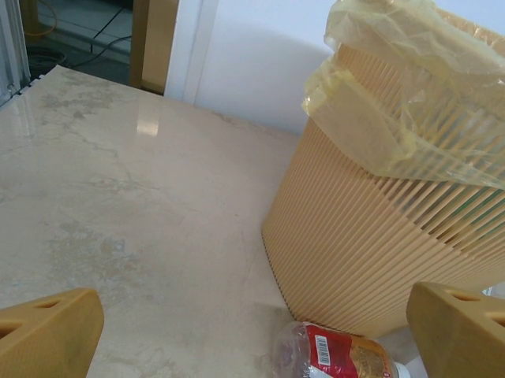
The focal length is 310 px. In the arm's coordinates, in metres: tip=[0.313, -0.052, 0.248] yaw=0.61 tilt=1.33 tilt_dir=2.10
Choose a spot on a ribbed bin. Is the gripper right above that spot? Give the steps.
Ribbed bin: pixel (371, 236)
Spot straight below the gripper: below the picture
Gap right in the picture ~ 0.119 m
Gap up in the picture ~ 0.108 m
Picture right, in the arm's axes = (cos(yaw), sin(yaw)) = (cos(0.61), sin(0.61)) = (0.820, 0.573)
Picture up, in the arm's axes = (-sin(yaw), cos(yaw)) = (-0.573, 0.820)
Move = gap right * picture right + gap up * picture up = 0.119 * (0.820, 0.573) + 0.108 * (-0.573, 0.820) = (0.036, 0.157) m
Goal = tip + move = (0.313, -0.052) + (0.036, 0.157) = (0.349, 0.105) m
Distance to move = sqrt(0.036**2 + 0.157**2) = 0.161 m
Lined up (within 0.02 m)? 0.161 >= 0.02, so no
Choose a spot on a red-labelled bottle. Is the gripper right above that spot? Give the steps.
Red-labelled bottle: pixel (335, 354)
Spot straight below the gripper: below the picture
Gap right in the picture ~ 0.138 m
Gap up in the picture ~ 0.062 m
Picture right, in the arm's axes = (cos(yaw), sin(yaw)) = (cos(0.61), sin(0.61)) = (0.820, 0.573)
Picture up, in the arm's axes = (-sin(yaw), cos(yaw)) = (-0.573, 0.820)
Move = gap right * picture right + gap up * picture up = 0.138 * (0.820, 0.573) + 0.062 * (-0.573, 0.820) = (0.078, 0.130) m
Goal = tip + move = (0.313, -0.052) + (0.078, 0.130) = (0.391, 0.078) m
Distance to move = sqrt(0.078**2 + 0.130**2) = 0.152 m
Lined up (within 0.02 m)? 0.152 >= 0.02, so no
